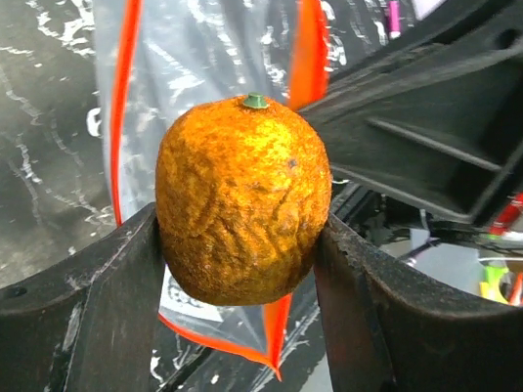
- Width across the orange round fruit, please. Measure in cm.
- 4.9cm
